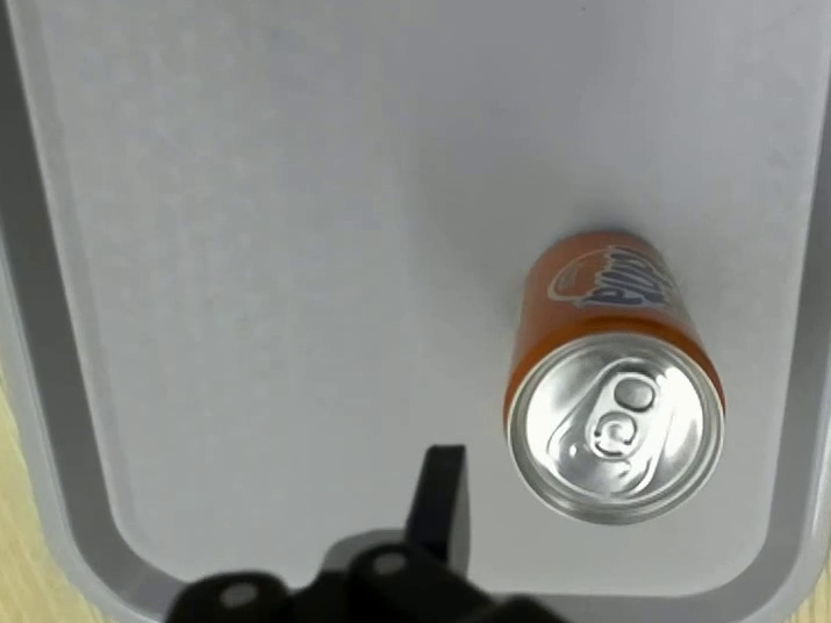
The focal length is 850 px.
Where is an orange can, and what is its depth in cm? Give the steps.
Position in the image: (615, 403)
Edge pixels: (510, 377), (717, 377)
Span in the image = 717 - 510 = 207 px
Physical span ≈ 5.0 cm
Depth = focal length × physical span / span in the image = 850 × 5.0 / 207 = 20.5 cm
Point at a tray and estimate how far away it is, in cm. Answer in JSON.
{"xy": [279, 157], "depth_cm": 29.0}
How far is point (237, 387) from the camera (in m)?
0.323
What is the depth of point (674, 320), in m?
0.219
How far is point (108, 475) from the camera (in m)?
0.340
